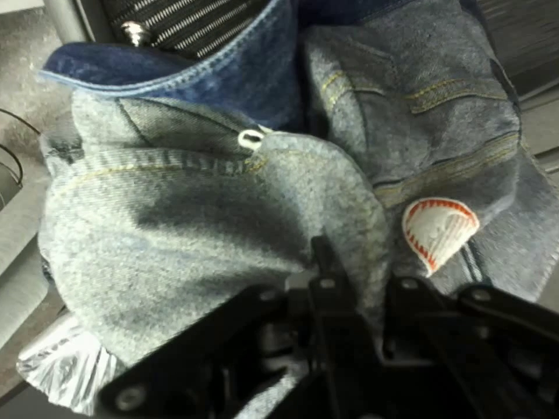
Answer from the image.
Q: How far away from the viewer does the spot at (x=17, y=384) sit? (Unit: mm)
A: Around 1824 mm.
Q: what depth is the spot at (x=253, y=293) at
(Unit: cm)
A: 12.0 cm.
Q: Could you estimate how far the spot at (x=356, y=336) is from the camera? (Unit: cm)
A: Its depth is about 9.6 cm.
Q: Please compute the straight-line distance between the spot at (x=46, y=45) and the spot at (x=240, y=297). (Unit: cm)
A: It's about 132.0 cm.
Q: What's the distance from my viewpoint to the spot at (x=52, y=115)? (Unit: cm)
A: About 127.3 cm.
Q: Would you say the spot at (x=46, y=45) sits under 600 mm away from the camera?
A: no
